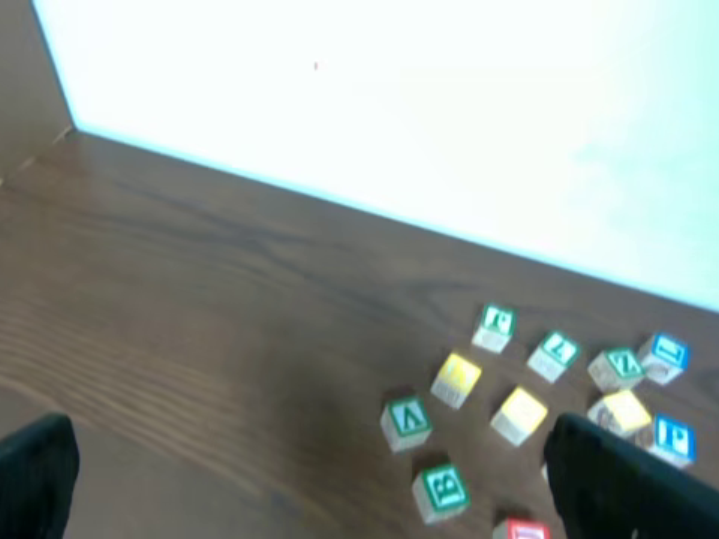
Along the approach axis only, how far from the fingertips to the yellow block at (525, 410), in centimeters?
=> It's 24 centimeters.
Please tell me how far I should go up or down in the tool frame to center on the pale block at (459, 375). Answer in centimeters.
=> Shift 20 centimeters down.
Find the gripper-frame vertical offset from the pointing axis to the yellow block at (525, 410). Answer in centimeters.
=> Move the gripper 21 centimeters down.
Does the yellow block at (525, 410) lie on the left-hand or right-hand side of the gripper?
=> The answer is right.
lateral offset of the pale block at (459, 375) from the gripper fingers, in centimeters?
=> Maybe 13 centimeters right.
